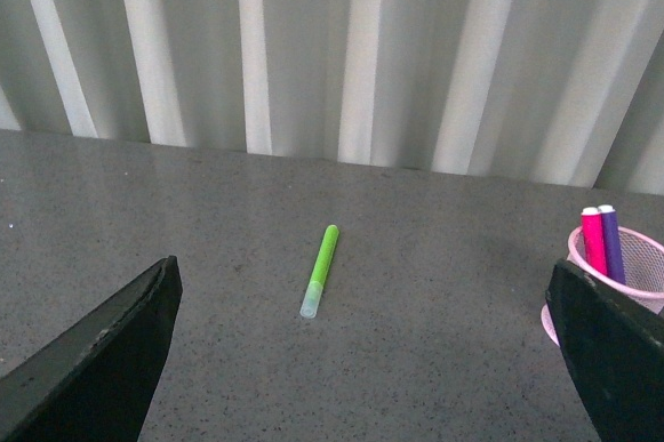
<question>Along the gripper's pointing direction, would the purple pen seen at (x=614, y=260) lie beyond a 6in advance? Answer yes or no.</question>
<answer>yes</answer>
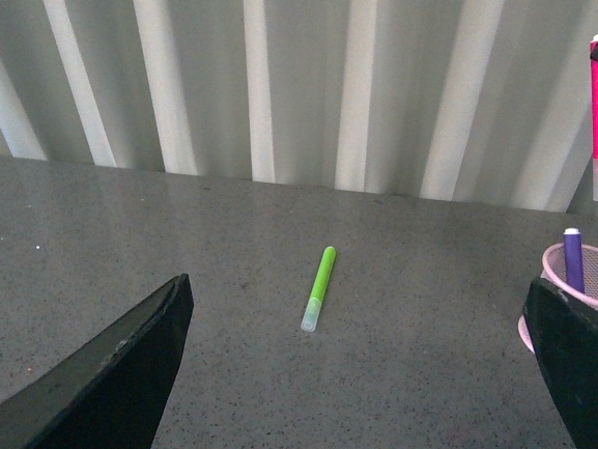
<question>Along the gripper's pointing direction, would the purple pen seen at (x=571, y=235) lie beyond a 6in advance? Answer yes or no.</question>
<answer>yes</answer>
